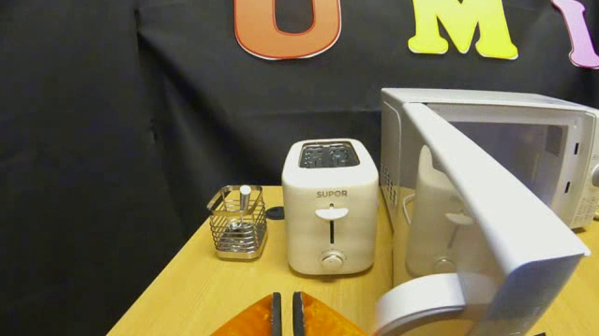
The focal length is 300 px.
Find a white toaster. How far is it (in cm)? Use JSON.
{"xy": [330, 172], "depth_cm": 35.8}
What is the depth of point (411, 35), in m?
0.637
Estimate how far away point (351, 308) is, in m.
0.318
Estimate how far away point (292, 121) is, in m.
0.717
